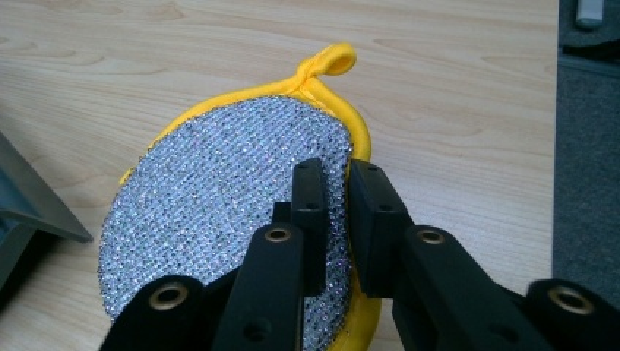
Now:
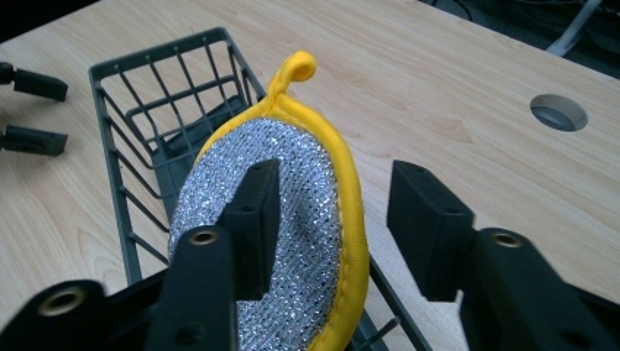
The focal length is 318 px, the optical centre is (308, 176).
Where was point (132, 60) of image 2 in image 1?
out of view
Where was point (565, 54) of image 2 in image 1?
out of view
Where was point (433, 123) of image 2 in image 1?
[147, 13]
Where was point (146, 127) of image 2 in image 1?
out of view
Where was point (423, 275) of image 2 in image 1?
on the gripper
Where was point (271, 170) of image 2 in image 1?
on the gripper
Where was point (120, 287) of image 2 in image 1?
out of view
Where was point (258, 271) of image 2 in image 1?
on the gripper
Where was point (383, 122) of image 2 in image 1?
[98, 30]
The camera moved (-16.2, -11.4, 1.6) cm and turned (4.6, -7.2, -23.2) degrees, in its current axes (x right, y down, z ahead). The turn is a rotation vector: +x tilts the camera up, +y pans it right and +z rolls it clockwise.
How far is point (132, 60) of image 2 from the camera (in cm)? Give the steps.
Match in image 1: out of view, so can't triangulate
Depth ≈ 20.3 cm
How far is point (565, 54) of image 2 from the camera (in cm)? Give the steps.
Match in image 1: out of view, so can't triangulate
Depth ≈ 130.4 cm
